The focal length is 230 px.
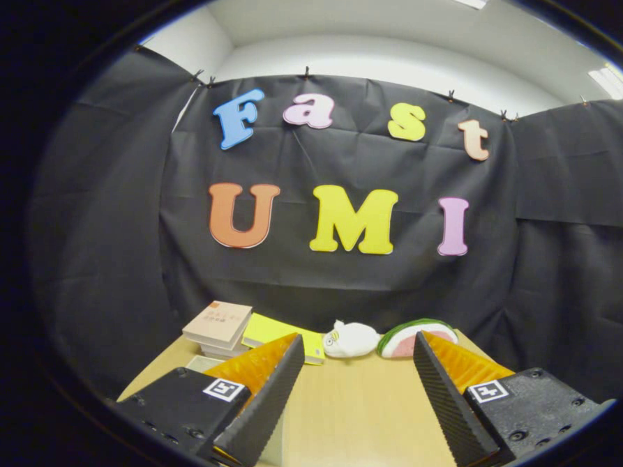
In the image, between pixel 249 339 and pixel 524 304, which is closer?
pixel 249 339

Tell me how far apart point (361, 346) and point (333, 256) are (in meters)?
0.433

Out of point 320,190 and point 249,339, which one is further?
point 320,190

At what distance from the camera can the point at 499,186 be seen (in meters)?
0.883

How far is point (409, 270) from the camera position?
0.888 metres

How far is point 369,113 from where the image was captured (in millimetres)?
922

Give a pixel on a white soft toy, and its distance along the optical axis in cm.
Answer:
(349, 339), 62.7 cm

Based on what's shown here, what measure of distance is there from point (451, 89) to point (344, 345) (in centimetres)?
162.9

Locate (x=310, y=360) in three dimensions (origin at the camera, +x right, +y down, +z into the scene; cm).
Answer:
(-2.6, 44.1, 59.1)

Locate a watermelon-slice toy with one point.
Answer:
(401, 343)

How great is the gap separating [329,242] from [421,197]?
46.8cm

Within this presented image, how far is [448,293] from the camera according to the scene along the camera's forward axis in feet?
2.875

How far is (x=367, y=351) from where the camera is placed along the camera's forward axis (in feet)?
2.016

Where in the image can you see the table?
(350, 413)

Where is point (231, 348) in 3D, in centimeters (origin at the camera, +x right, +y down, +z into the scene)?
(-25.2, 36.4, 53.9)

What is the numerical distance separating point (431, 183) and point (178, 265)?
1280 mm

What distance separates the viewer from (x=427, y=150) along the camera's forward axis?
2.981 feet

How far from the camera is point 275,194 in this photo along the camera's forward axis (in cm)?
94.4

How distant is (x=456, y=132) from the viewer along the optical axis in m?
0.898
